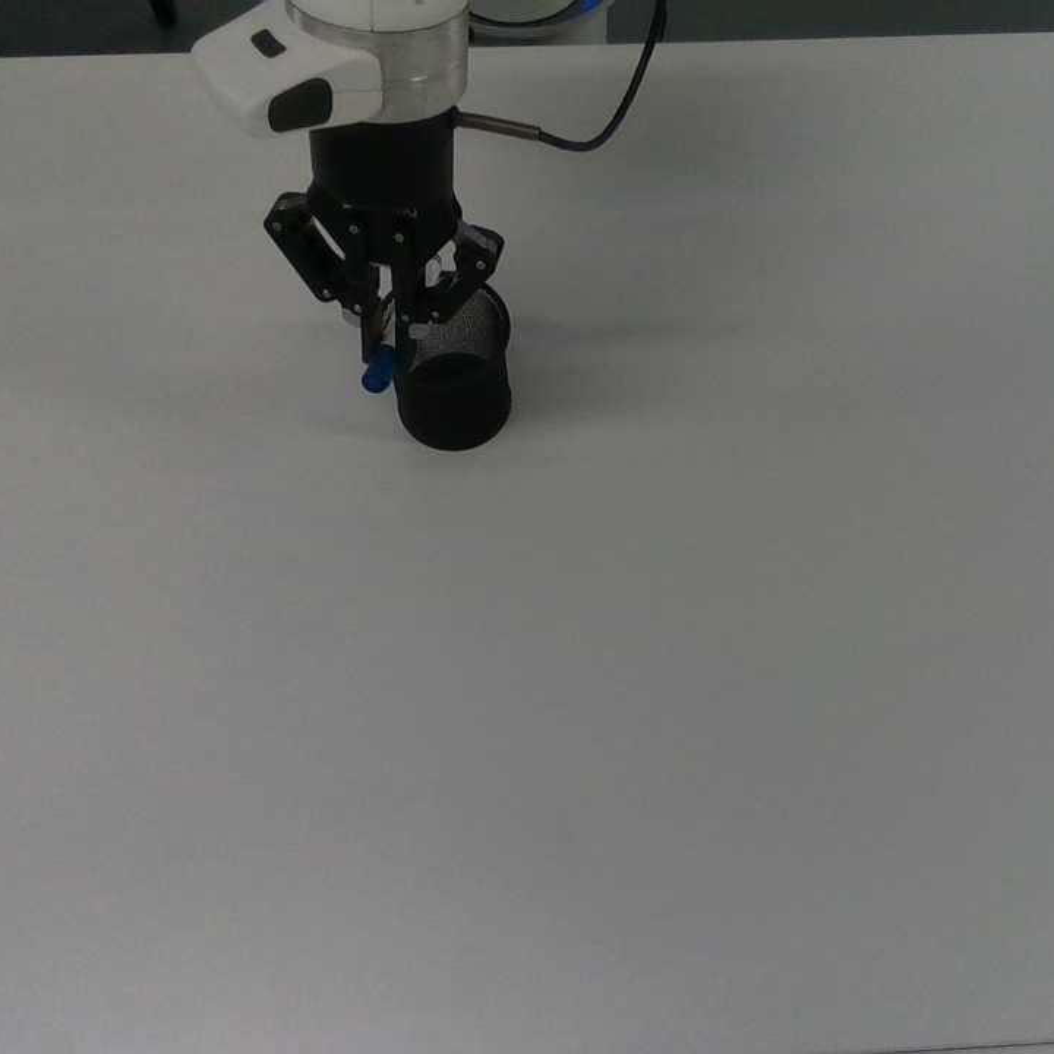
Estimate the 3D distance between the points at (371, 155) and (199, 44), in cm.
9.3
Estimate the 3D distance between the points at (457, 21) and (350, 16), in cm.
5.3
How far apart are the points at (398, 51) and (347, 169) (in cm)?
7.6
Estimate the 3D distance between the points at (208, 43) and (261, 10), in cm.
3.0
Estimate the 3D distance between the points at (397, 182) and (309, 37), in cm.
8.5
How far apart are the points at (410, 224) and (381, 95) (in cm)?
9.9
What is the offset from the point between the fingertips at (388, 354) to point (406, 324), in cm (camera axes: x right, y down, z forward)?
1.6, -1.4, -3.4
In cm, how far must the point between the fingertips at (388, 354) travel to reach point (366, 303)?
4.5
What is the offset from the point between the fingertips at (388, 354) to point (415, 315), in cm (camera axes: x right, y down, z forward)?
2.3, -1.7, -4.1
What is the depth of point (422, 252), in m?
0.723
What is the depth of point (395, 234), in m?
0.707
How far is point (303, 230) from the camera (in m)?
0.726
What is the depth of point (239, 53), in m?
0.608
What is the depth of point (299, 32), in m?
0.609
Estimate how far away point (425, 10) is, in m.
0.601
